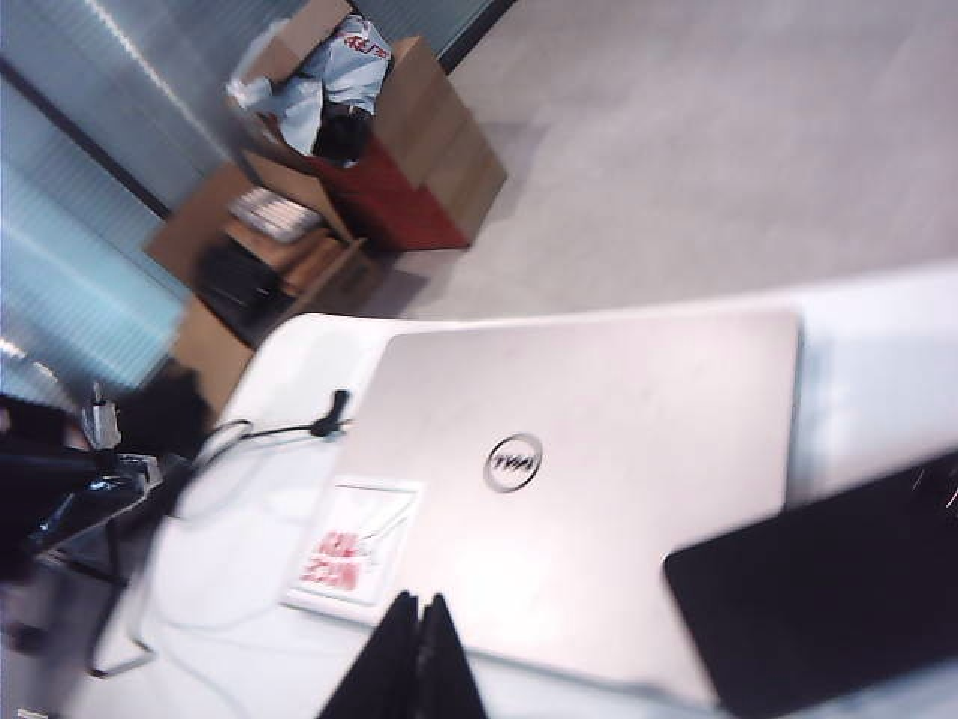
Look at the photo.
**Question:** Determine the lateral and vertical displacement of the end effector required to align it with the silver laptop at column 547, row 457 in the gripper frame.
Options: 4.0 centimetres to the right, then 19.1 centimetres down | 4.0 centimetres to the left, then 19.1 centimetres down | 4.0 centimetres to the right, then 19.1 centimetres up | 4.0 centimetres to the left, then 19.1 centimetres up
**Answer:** 4.0 centimetres to the right, then 19.1 centimetres down

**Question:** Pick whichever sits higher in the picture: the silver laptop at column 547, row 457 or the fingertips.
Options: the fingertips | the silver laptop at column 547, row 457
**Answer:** the silver laptop at column 547, row 457

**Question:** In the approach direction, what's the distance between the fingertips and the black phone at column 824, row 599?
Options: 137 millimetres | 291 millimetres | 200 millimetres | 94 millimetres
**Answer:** 137 millimetres

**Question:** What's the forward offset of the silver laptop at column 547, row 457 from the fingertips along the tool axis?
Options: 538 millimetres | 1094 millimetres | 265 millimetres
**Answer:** 265 millimetres

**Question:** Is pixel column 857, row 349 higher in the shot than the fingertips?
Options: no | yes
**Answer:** yes

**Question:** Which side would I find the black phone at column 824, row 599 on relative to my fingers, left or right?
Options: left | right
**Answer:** right

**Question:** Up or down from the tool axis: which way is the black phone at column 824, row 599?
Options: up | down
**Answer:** down

